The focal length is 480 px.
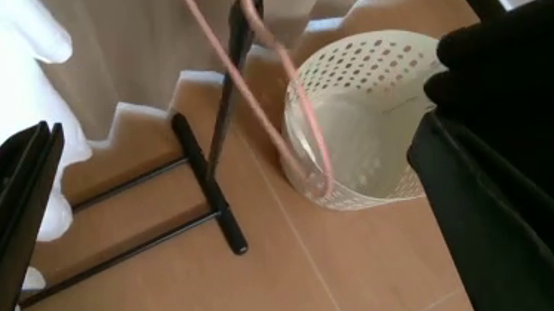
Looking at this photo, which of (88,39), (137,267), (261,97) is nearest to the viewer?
(88,39)

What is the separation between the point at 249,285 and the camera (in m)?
1.22

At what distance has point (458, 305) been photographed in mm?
1302

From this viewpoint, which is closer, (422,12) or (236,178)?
(236,178)

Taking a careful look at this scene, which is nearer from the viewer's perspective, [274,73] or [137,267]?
[137,267]

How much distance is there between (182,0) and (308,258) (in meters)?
0.70

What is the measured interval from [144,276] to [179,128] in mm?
393

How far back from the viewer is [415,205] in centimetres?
136.3

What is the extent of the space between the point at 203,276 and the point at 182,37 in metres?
0.58

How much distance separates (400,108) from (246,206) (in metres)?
0.47

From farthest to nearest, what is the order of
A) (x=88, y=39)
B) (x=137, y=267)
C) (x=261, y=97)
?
(x=261, y=97), (x=137, y=267), (x=88, y=39)

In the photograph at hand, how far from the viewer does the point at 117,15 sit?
848 millimetres

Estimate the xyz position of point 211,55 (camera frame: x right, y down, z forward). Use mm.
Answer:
(-169, -257, 1239)

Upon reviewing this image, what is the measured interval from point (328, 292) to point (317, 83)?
0.53 metres

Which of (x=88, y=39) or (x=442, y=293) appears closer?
(x=88, y=39)

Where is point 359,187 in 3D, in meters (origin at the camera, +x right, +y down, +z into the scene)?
(0.212, 0.084, 1.337)

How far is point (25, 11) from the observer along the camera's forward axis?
50.1 cm

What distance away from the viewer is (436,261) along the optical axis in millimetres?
1327

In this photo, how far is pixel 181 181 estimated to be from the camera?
4.119ft

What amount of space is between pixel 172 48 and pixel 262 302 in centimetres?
65.0

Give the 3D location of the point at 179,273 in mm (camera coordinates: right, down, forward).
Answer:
(-241, 293, 1190)

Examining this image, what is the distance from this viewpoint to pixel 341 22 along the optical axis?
1484mm

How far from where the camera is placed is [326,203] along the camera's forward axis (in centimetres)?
122.9
